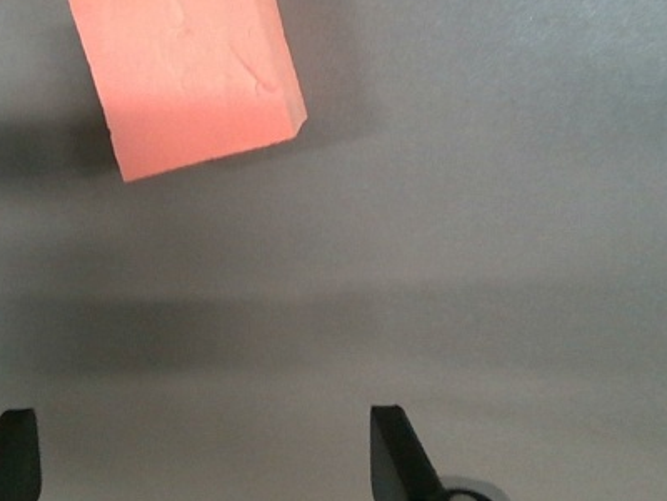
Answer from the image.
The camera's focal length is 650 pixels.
**In end-effector terms, how much left/right and up/down until the tool tip points at the orange block at (182, 35)? Give it in cm.**
Left 0.9 cm, up 10.2 cm.

**Estimate depth: the orange block at (182, 35). Give it in cm.**
19.6 cm.

